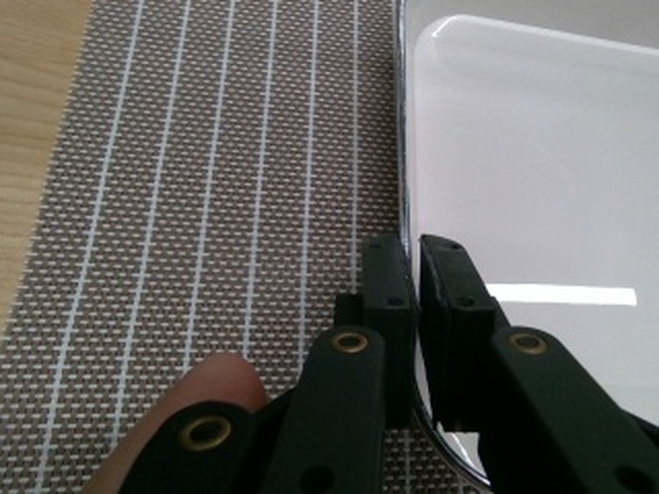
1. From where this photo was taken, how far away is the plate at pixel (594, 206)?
About 12.6 cm.
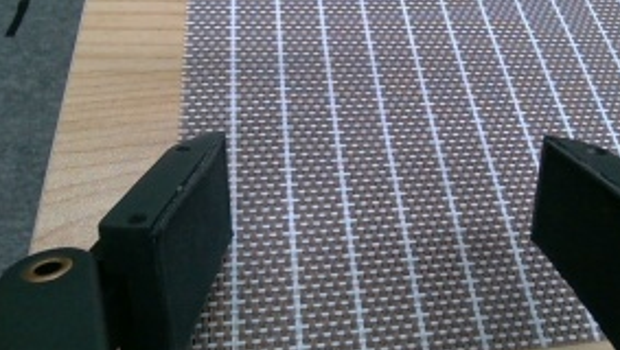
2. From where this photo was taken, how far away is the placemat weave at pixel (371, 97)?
About 12.5 cm.
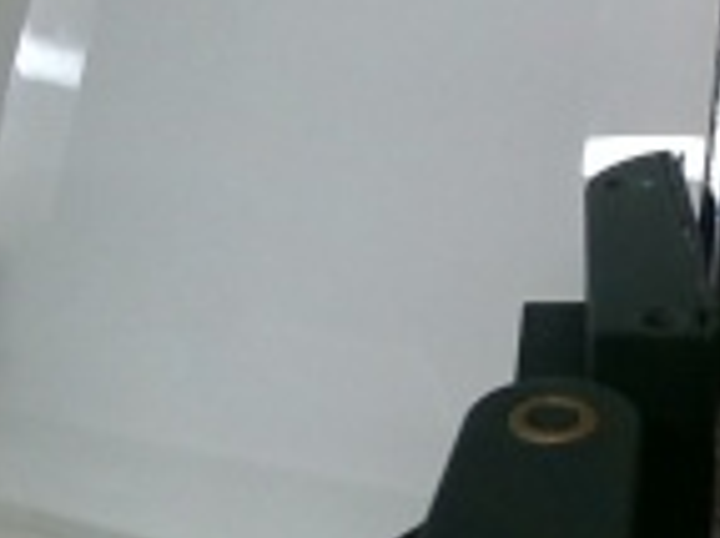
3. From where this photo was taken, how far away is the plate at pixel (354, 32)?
About 15.1 cm.
